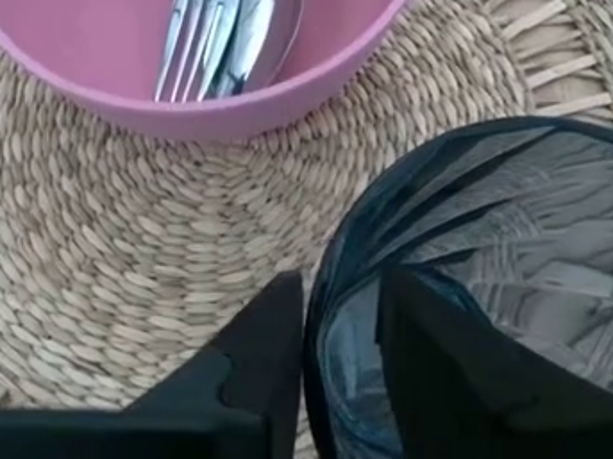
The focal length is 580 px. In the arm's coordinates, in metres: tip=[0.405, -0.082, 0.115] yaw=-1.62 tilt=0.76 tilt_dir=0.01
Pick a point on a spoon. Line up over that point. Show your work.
Spoon: pixel (268, 0)
Where the gripper would land: (323, 359)
Gap right in the image ~ -0.019 m
Gap up in the image ~ 0.129 m
Image right, in the arm's axes = (cos(yaw), sin(yaw)) = (cos(-1.62), sin(-1.62)) = (-0.049, -0.999)
Image up, in the arm's axes = (-sin(yaw), cos(yaw)) = (0.999, -0.049)
Move = gap right * image right + gap up * image up = -0.019 * (-0.049, -0.999) + 0.129 * (0.999, -0.049) = (0.130, 0.013) m
New position = tip + move = (0.405, -0.082) + (0.130, 0.013) = (0.535, -0.069) m
Length of the move = sqrt(0.130**2 + 0.013**2) = 0.131 m
Lined up before moving (within 0.02 m)? 0.131 >= 0.02, so no
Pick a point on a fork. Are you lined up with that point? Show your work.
Fork: pixel (192, 13)
Where the gripper would land: (323, 359)
Gap right in the image ~ -0.050 m
Gap up in the image ~ 0.130 m
Image right, in the arm's axes = (cos(yaw), sin(yaw)) = (cos(-1.62), sin(-1.62)) = (-0.049, -0.999)
Image up, in the arm's axes = (-sin(yaw), cos(yaw)) = (0.999, -0.049)
Move = gap right * image right + gap up * image up = -0.050 * (-0.049, -0.999) + 0.130 * (0.999, -0.049) = (0.132, 0.044) m
New position = tip + move = (0.405, -0.082) + (0.132, 0.044) = (0.537, -0.038) m
Length of the move = sqrt(0.132**2 + 0.044**2) = 0.139 m
Lined up (within 0.02 m)? 0.139 >= 0.02, so no
